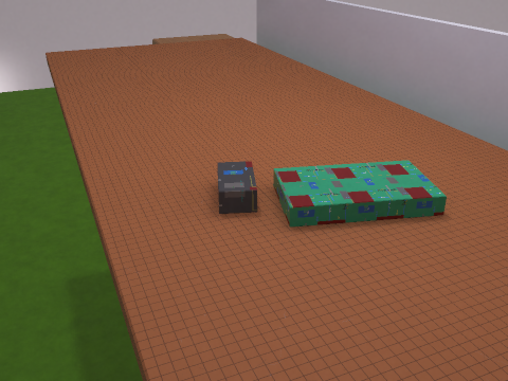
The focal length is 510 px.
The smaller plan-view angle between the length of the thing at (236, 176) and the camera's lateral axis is 85°.
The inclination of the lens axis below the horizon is 26°.
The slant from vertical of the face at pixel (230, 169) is 90°.
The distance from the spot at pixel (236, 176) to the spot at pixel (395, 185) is 7.8 in.
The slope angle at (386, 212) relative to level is 90°.
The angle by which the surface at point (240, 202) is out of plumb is 0°.
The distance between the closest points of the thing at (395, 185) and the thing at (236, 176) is 1.1 in.
